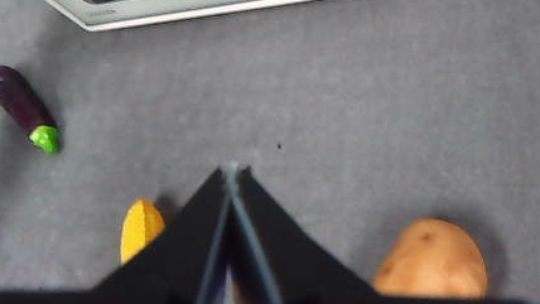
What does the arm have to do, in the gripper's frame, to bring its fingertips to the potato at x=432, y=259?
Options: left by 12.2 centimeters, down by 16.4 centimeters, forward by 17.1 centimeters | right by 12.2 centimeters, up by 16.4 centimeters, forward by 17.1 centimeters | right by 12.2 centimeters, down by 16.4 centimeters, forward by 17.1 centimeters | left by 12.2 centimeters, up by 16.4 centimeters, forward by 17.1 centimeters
right by 12.2 centimeters, down by 16.4 centimeters, forward by 17.1 centimeters
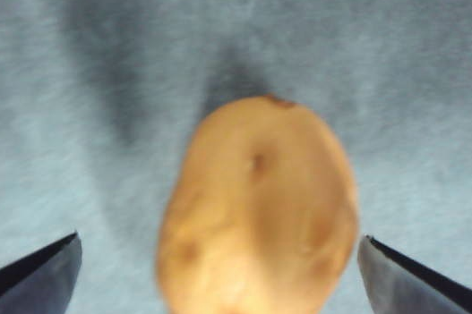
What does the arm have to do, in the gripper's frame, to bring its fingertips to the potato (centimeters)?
right by 1.0 centimeters, up by 1.2 centimeters, back by 1.0 centimeters
